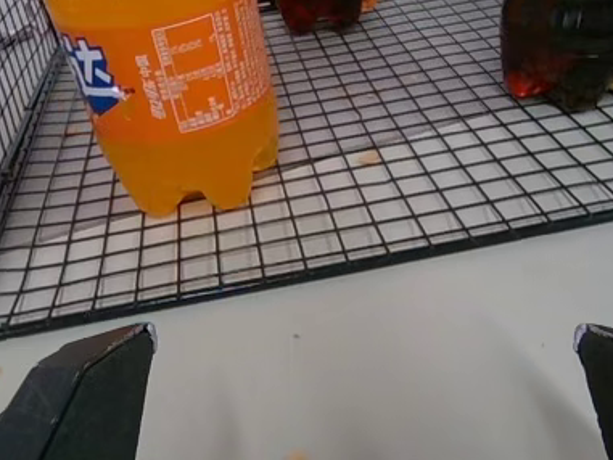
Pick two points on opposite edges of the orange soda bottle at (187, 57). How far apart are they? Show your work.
Physical size ~ 6.0 cm
Opposite edges: (80, 77), (265, 43)
Size in the image = sqrt((265 - 80)**2 + (77 - 43)**2) = 188 px
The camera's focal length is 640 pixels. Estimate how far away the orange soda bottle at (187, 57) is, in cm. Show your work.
Depth = focal length * physical size / size in the image = 640 * 6.0 / 188 = 20.4 cm
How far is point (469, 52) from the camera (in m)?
0.310
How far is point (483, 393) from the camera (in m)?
0.157
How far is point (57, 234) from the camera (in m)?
0.232
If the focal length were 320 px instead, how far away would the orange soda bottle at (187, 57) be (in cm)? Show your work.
Depth = focal length * physical size / size in the image = 320 * 6.0 / 188 = 10.2 cm
